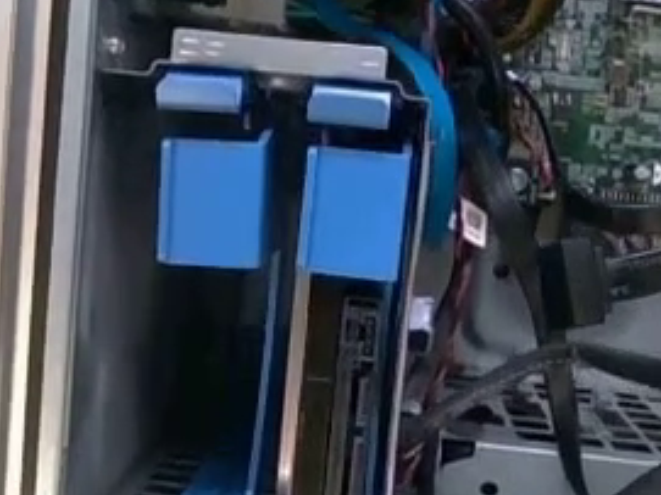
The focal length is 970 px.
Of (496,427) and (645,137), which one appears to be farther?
(645,137)

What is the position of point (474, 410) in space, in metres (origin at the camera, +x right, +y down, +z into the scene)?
(0.041, 0.046, 0.273)

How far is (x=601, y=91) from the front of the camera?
0.322 meters

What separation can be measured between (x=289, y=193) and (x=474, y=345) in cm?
15.2

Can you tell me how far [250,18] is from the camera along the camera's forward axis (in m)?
0.249

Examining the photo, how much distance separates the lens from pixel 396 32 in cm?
25.6

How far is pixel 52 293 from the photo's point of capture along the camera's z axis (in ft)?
0.633

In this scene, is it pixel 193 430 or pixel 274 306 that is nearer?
pixel 274 306

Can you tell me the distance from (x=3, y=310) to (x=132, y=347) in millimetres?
137

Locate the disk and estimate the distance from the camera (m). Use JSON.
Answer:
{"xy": [342, 396], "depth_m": 0.206}

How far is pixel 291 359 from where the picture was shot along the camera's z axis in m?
0.209

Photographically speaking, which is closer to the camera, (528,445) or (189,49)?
(189,49)

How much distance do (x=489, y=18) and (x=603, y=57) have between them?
0.076 meters

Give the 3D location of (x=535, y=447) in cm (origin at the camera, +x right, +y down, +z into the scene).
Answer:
(5.5, 5.4, 25.7)

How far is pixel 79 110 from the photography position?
0.189 metres

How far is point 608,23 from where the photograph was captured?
0.320 meters

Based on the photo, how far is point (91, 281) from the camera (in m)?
0.216
